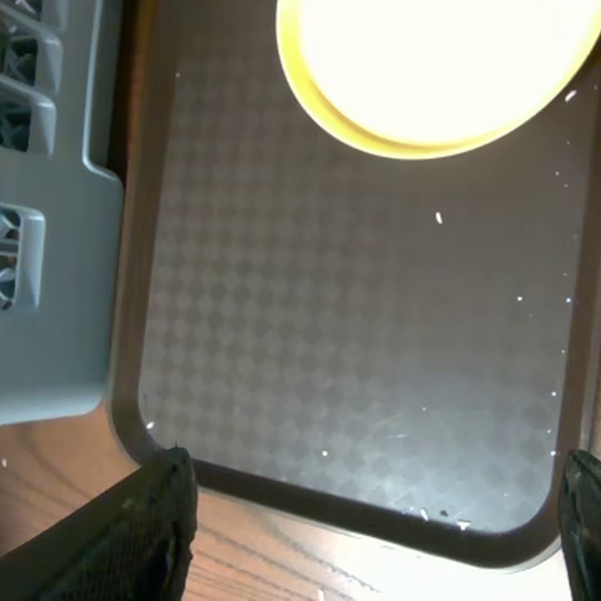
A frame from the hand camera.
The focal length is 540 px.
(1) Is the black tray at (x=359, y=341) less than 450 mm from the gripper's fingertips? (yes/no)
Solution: Yes
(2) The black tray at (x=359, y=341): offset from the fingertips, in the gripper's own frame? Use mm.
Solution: 8 to the left, 83 down, 206 forward
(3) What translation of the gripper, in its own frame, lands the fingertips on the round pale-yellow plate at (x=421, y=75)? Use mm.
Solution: 27 to the right, 59 up, 258 forward
